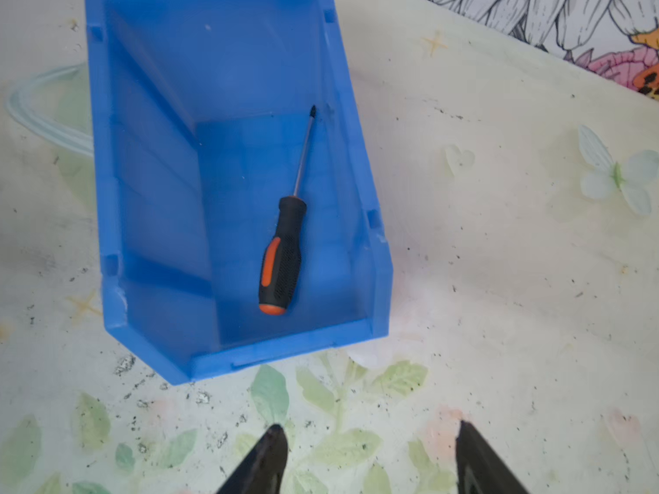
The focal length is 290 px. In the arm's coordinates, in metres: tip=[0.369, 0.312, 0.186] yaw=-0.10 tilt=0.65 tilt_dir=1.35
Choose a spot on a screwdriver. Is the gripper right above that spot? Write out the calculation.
Screwdriver: at (281, 259)
Where the gripper would land: (351, 365)
Offset right in the picture: about -0.059 m
Offset up in the picture: about 0.081 m
Picture right, in the arm's axes = (cos(yaw), sin(yaw)) = (cos(-0.10), sin(-0.10)) = (0.995, -0.100)
Picture up, in the arm's axes = (-sin(yaw), cos(yaw)) = (0.100, 0.995)
Move = offset right * picture right + offset up * picture up = -0.059 * (0.995, -0.100) + 0.081 * (0.100, 0.995) = (-0.051, 0.086) m
Target = tip + move = (0.369, 0.312) + (-0.051, 0.086) = (0.318, 0.398) m
Length of the move = sqrt((-0.051)^2 + 0.086^2) = 0.100 m
Lined up (within 0.02 m)? 0.100 >= 0.02, so no
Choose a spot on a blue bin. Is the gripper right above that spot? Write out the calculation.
Blue bin: at (211, 73)
Where the gripper would land: (351, 365)
Offset right in the picture: about -0.118 m
Offset up in the picture: about 0.224 m
Picture right, in the arm's axes = (cos(yaw), sin(yaw)) = (cos(-0.10), sin(-0.10)) = (0.995, -0.100)
Picture up, in the arm's axes = (-sin(yaw), cos(yaw)) = (0.100, 0.995)
Move = offset right * picture right + offset up * picture up = -0.118 * (0.995, -0.100) + 0.224 * (0.100, 0.995) = (-0.095, 0.235) m
Target = tip + move = (0.369, 0.312) + (-0.095, 0.235) = (0.274, 0.547) m
Length of the move = sqrt((-0.095)^2 + 0.235^2) = 0.253 m
Lined up (within 0.02 m)? 0.253 >= 0.02, so no
